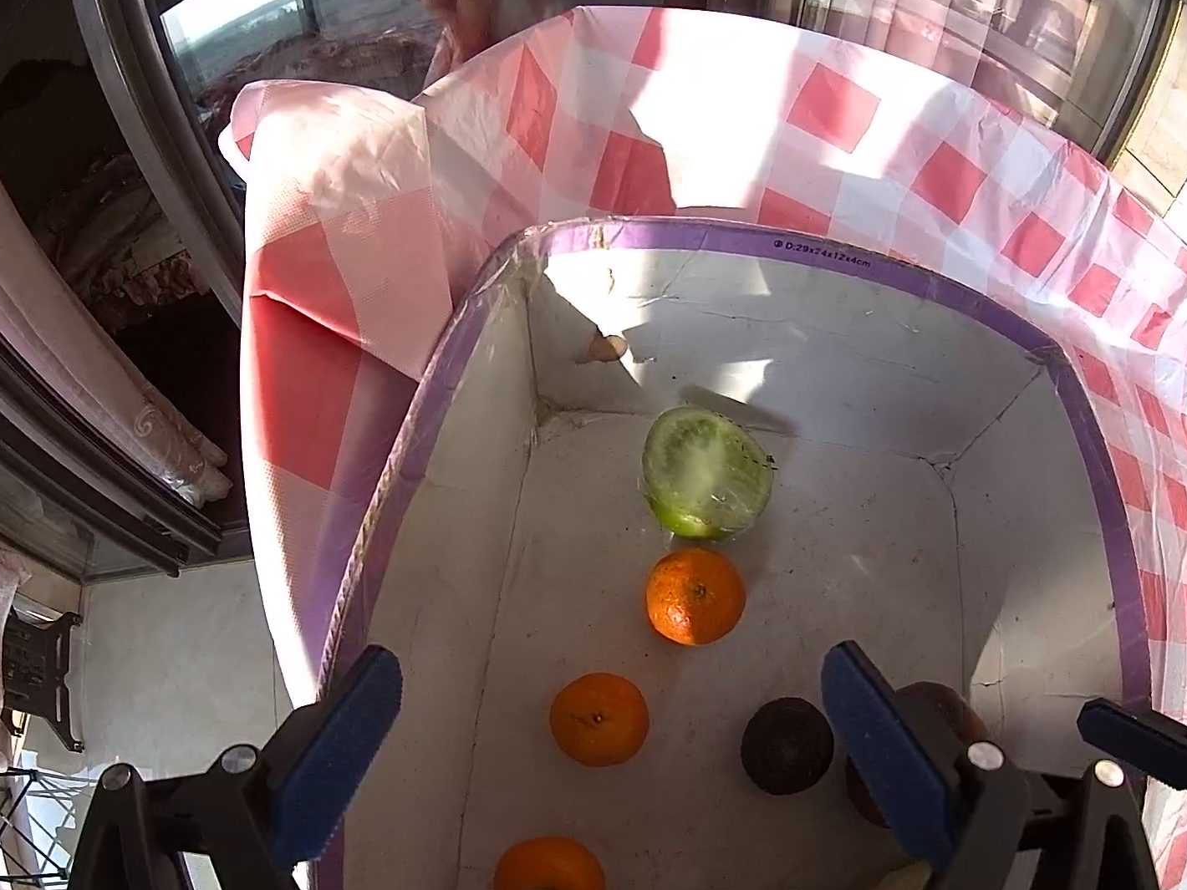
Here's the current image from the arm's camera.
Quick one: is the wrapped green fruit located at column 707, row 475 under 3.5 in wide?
yep
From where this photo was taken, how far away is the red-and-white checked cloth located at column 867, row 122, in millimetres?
255 mm
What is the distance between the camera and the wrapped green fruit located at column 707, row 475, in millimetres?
220 mm
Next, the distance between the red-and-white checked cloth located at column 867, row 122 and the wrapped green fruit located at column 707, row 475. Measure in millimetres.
295 mm
